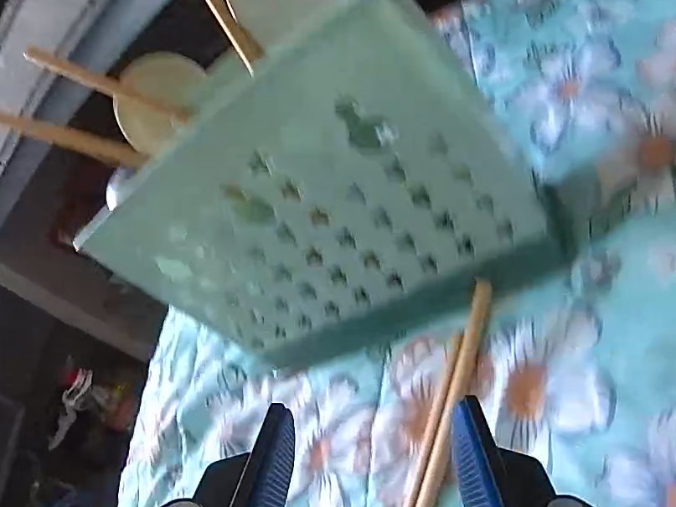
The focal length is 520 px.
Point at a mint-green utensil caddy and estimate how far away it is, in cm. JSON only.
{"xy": [334, 196], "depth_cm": 19.0}
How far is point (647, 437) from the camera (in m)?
0.146
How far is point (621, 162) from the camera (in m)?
0.204
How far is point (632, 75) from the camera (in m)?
0.216
